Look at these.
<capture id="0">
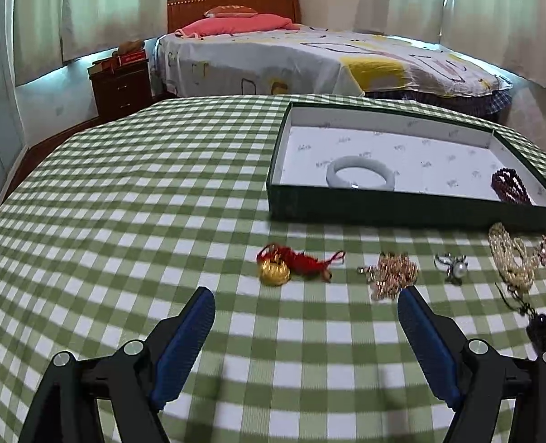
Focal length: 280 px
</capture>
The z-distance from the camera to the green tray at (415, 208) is 20 centimetres.
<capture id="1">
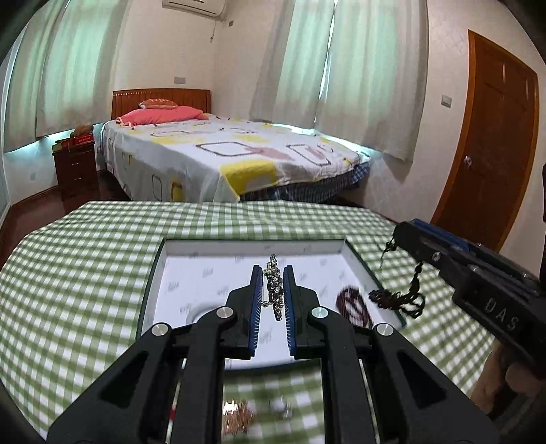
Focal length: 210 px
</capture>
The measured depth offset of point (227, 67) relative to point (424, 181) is 79 centimetres.
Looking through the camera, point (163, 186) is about 73 centimetres away.
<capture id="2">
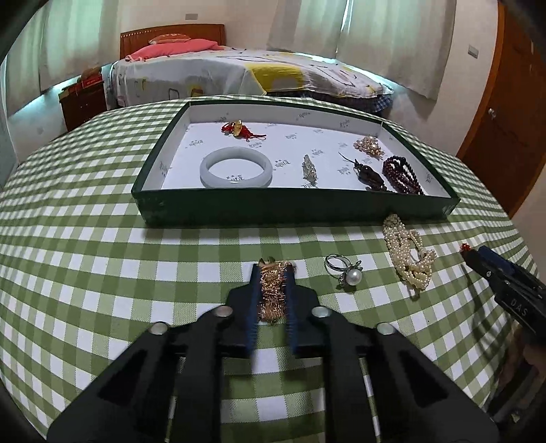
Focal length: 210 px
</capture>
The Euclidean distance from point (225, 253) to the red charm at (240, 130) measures 17 centimetres.
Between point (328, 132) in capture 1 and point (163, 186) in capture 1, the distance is 144 centimetres.
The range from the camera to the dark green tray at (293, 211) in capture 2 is 15 centimetres.
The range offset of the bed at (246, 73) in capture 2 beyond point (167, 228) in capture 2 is 29 centimetres.
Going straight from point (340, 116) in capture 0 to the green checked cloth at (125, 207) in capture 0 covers 29 centimetres.
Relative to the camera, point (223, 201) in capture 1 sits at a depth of 56 centimetres.
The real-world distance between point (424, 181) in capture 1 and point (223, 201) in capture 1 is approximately 158 centimetres.
